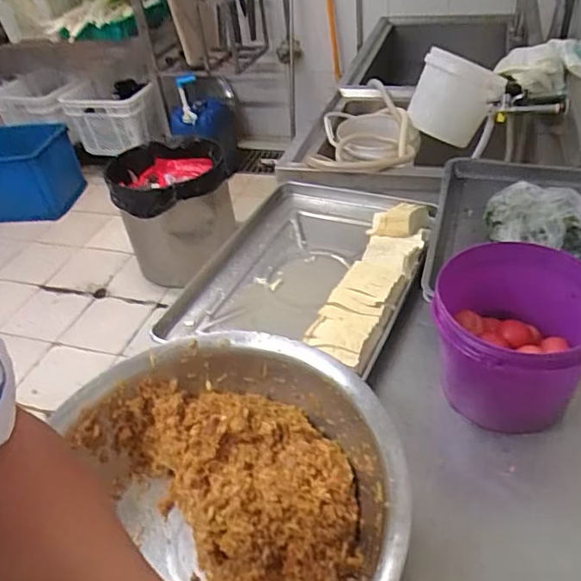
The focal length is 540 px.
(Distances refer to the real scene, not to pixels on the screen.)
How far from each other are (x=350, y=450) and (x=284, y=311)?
1.156 ft

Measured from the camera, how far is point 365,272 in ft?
3.408

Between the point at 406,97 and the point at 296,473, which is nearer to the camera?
the point at 296,473

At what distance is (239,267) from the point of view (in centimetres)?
114.6

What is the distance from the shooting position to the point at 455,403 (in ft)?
2.679

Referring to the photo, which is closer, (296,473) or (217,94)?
(296,473)

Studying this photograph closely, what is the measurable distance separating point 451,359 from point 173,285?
1.594 metres

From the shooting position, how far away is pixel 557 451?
765 millimetres

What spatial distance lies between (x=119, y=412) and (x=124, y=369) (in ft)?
0.201

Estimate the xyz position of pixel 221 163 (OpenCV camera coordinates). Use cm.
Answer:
(-26.6, -48.8, 205.5)

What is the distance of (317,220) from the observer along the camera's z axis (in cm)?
126.1

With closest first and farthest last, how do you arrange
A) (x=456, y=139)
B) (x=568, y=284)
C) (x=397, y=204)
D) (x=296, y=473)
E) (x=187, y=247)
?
(x=296, y=473)
(x=568, y=284)
(x=397, y=204)
(x=456, y=139)
(x=187, y=247)

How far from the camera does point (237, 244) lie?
3.948 feet

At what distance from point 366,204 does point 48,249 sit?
5.726ft

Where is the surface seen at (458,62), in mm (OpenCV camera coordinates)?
(442, -600, 1386)

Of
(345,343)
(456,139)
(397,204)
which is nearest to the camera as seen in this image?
(345,343)

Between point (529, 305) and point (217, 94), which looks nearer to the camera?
point (529, 305)

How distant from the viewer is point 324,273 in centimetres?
109.9

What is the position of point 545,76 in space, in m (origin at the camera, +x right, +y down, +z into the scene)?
(0.690, -0.581, 1.424)

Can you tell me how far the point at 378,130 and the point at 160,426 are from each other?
1.084 m

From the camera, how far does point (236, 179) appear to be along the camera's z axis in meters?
2.667

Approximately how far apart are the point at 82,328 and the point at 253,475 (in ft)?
5.344

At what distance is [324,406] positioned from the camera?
30.03 inches
